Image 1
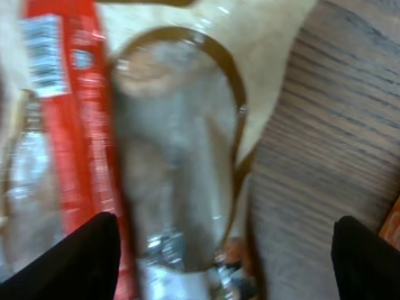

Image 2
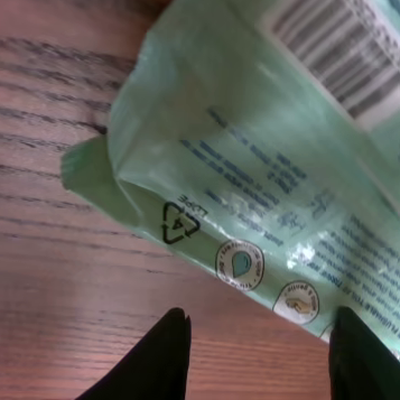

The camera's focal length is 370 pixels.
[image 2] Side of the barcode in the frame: right.
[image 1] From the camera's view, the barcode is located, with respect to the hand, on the left.
